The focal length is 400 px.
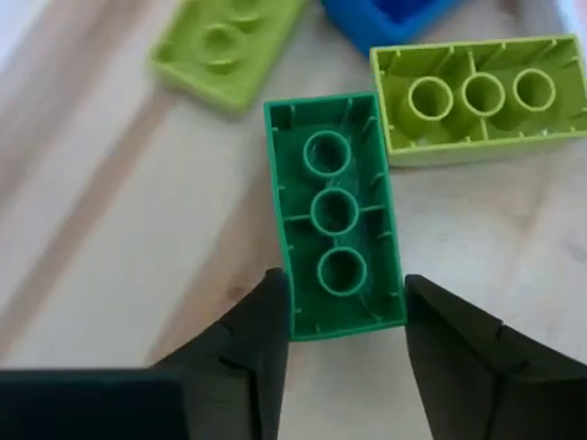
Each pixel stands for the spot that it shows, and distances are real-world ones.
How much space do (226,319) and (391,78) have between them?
0.082 metres

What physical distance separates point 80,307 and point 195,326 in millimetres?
35

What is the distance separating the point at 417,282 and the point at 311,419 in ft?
0.187

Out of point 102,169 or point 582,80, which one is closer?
point 582,80

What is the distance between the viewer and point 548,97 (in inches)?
4.17

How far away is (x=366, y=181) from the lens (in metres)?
0.109

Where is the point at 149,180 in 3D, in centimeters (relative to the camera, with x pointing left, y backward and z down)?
(4.5, -12.8, -1.2)

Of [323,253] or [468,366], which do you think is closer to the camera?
[468,366]

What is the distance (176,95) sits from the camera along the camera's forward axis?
0.131 metres

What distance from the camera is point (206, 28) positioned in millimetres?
122

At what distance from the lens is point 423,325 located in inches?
3.38

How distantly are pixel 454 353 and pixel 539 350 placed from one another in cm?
1.4

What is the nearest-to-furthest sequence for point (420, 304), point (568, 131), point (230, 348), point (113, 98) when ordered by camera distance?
point (230, 348), point (420, 304), point (568, 131), point (113, 98)

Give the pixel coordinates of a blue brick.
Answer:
[390,18]

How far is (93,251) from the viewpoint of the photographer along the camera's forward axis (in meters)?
0.124

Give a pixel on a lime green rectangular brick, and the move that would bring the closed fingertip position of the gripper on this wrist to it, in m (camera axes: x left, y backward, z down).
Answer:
[482, 94], offset (-0.038, -0.002, -0.055)

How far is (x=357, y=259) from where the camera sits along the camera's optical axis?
10.0cm

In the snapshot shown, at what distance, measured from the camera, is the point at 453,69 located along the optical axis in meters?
0.114

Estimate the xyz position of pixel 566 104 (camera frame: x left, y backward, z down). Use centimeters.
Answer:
(-7.8, -11.0, -3.3)

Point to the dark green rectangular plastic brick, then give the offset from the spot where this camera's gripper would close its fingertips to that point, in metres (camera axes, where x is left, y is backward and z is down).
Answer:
(335, 220), offset (0.004, 0.001, -0.019)
